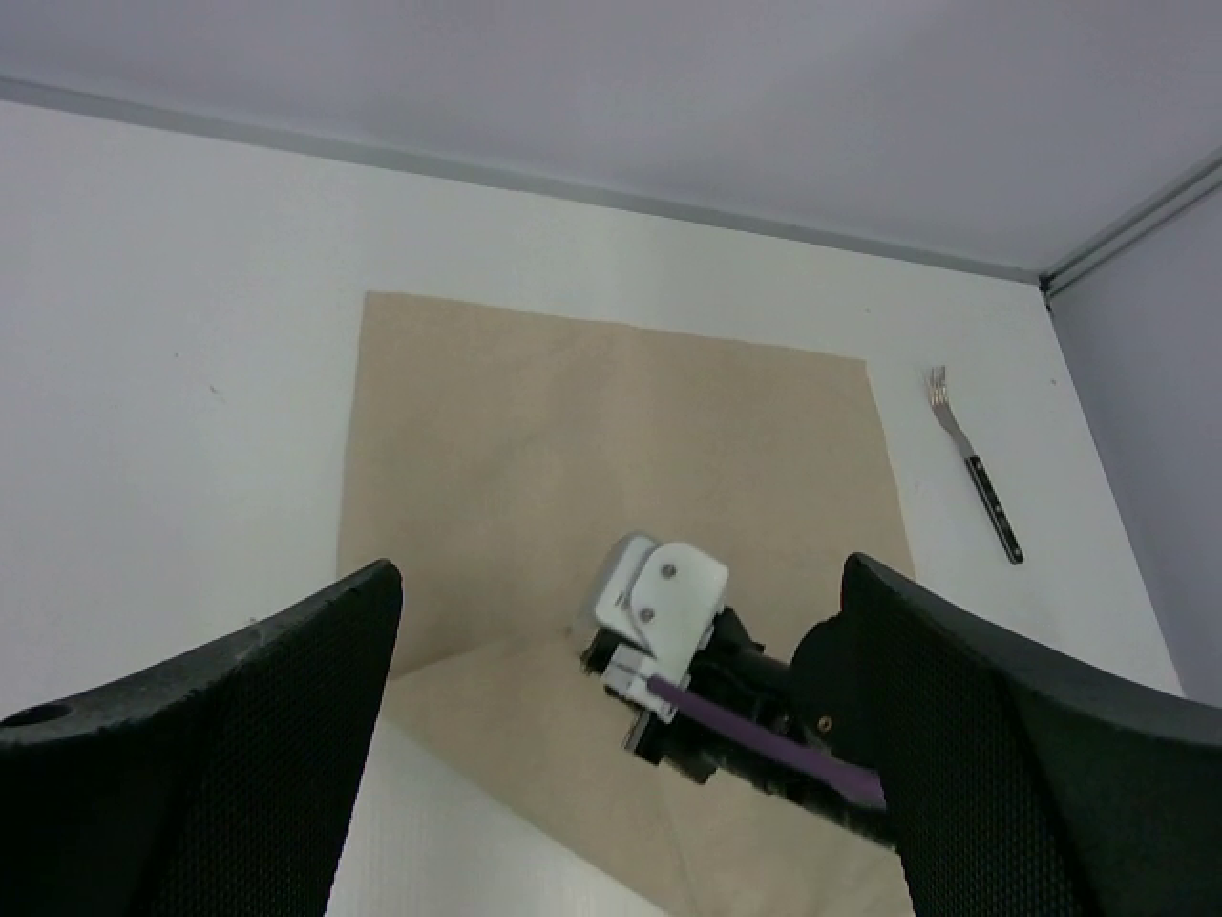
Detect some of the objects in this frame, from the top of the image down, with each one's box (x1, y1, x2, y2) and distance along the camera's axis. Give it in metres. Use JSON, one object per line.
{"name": "brown paper sheet", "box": [340, 294, 911, 917], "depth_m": 0.585}
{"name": "fork with black handle", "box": [928, 365, 1025, 564], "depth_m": 0.799}

